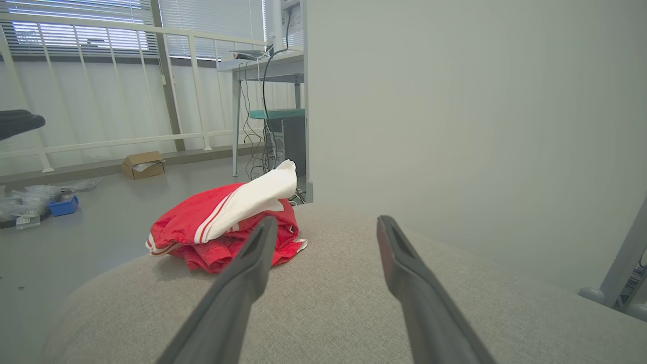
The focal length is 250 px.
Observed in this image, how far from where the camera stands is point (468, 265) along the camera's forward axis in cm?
34.6

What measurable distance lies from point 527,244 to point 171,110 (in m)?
2.279

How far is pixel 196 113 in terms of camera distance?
6.772 feet

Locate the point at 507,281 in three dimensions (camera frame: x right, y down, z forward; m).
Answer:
(0.239, 0.131, 0.316)

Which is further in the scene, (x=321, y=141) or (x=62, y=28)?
(x=62, y=28)

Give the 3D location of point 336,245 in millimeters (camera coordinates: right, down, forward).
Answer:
(22, 98, 378)

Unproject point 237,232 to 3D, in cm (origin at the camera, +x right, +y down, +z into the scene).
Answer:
(-11.1, 6.8, 32.5)

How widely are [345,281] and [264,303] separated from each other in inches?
3.79

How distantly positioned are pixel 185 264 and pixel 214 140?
2049 mm

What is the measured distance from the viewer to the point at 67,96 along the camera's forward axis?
158.7cm

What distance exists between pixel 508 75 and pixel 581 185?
9.96 inches

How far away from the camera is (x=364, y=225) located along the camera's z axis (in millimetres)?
454

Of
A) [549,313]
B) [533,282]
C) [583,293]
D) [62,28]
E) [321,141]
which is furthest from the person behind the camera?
[62,28]

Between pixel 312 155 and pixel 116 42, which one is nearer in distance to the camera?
pixel 312 155

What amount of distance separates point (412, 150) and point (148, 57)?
6.746 feet

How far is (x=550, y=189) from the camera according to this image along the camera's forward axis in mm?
485

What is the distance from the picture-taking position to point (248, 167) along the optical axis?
1.966 metres

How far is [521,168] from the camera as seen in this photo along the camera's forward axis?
51.5 cm

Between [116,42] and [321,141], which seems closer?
[321,141]

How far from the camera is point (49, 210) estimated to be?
3.926ft

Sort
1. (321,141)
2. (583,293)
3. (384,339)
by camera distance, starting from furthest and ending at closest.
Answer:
(321,141), (583,293), (384,339)

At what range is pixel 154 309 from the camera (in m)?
0.266

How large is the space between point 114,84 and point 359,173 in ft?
6.365
